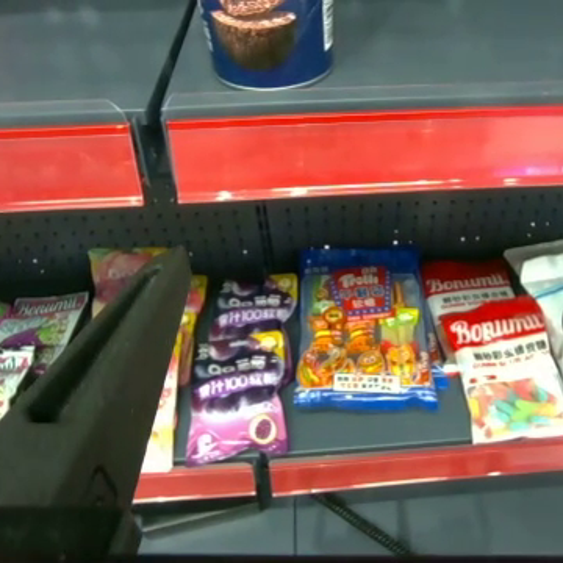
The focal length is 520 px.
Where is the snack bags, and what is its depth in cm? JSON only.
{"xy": [360, 327], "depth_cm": 62.0}
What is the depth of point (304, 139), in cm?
25.2
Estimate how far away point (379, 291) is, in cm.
65.3
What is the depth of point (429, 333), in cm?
63.3
